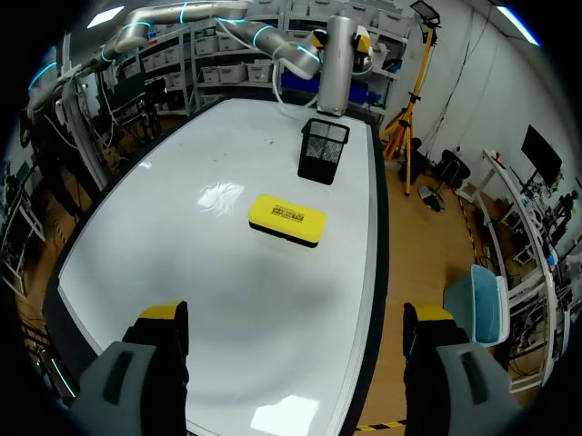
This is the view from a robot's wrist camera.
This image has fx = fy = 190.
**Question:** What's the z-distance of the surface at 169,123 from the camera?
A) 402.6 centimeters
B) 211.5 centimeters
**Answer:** B

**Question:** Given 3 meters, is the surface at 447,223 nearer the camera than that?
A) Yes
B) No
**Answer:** A

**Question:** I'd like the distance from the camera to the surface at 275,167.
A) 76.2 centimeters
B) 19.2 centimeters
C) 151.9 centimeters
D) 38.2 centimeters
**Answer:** D

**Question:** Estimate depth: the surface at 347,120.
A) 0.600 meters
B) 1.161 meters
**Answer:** A

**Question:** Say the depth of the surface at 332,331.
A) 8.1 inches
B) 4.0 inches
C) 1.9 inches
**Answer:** A

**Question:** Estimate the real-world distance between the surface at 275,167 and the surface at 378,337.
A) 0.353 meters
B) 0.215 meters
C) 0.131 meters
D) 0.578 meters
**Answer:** A

